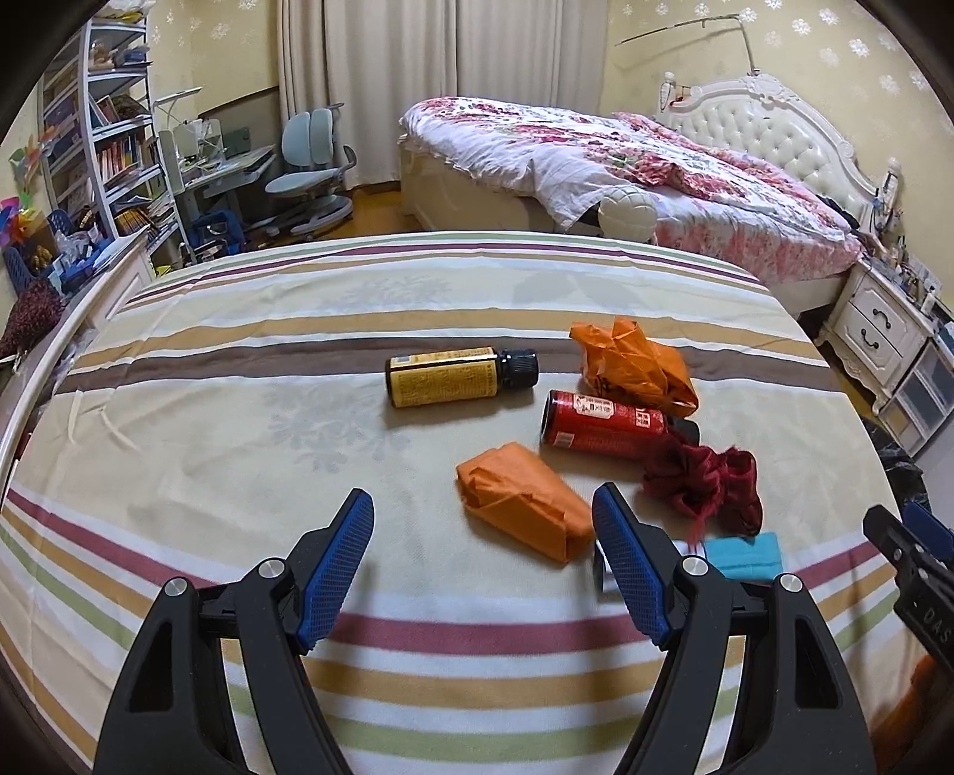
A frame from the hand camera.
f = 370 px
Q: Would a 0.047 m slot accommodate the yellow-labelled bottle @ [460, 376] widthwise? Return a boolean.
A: true
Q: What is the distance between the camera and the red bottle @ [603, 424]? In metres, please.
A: That's 0.142 m.
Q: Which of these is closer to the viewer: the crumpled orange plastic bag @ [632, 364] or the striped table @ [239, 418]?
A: I'd say the crumpled orange plastic bag.
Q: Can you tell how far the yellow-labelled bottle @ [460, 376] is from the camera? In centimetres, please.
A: It's roughly 16.5 cm from the lens.
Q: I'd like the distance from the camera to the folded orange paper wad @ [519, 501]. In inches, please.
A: Maybe 4.9 in.
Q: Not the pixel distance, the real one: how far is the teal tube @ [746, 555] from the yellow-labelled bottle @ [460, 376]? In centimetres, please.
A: Close to 15.1 cm.
